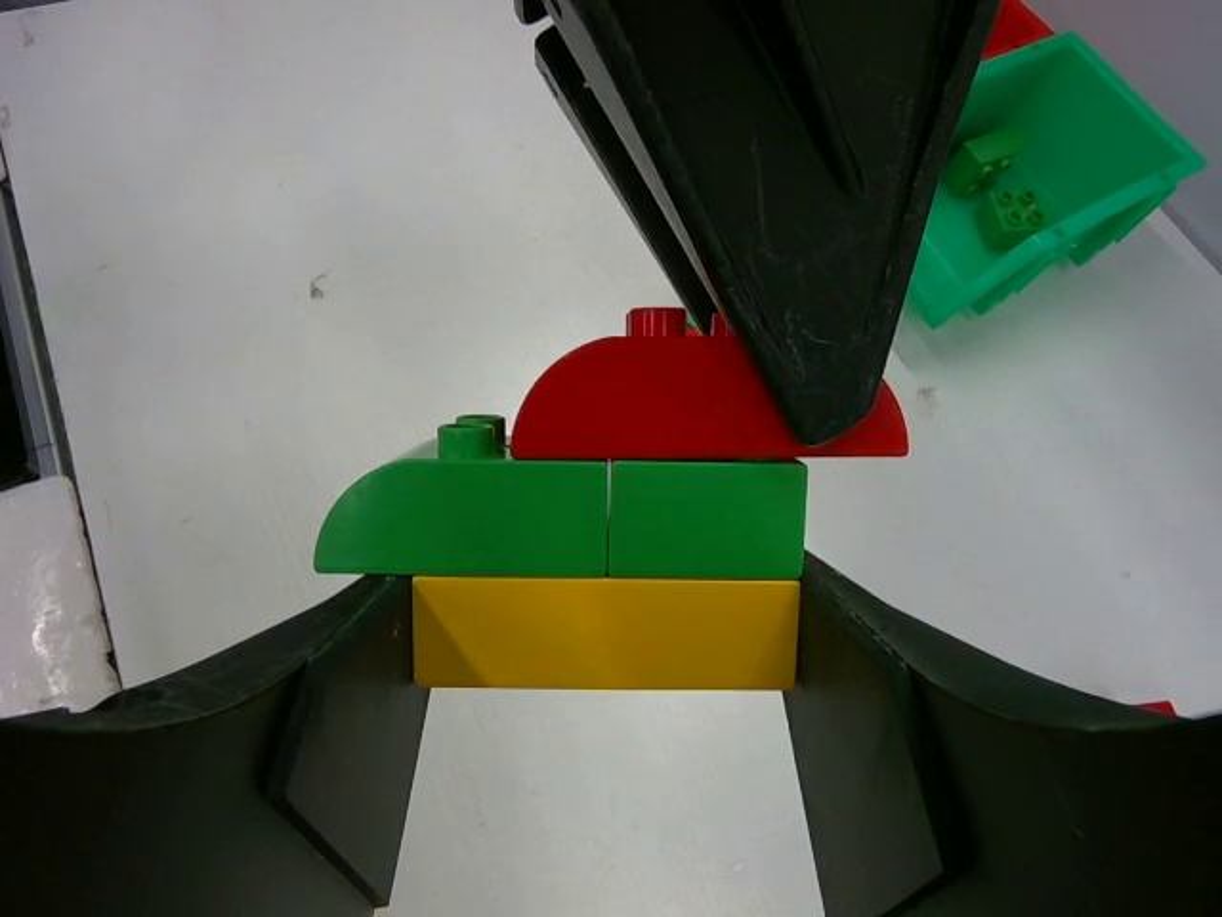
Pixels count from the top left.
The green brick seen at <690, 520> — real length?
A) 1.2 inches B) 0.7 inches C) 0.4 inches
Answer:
A
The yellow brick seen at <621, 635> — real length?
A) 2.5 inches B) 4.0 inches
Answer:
A
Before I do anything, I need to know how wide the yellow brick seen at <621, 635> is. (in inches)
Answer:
0.7 inches.
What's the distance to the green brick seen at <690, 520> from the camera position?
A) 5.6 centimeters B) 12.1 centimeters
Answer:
B
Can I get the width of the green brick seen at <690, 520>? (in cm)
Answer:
1.9 centimeters.
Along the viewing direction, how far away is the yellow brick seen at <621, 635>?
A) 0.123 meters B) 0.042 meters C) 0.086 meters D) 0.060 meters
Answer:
A
